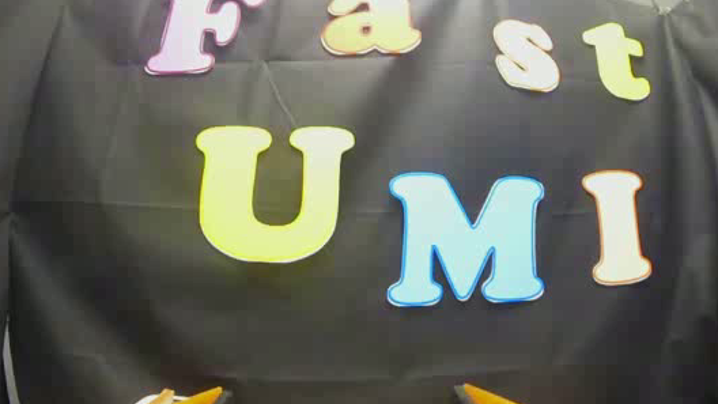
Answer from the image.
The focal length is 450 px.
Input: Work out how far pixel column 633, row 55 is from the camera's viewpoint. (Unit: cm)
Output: About 104 cm
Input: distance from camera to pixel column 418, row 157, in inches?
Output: About 35 in
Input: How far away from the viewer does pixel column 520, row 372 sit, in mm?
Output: About 801 mm
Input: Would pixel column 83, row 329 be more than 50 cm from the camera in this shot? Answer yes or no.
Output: Yes
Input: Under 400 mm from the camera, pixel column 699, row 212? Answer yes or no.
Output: No
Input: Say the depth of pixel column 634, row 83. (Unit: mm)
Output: About 1011 mm
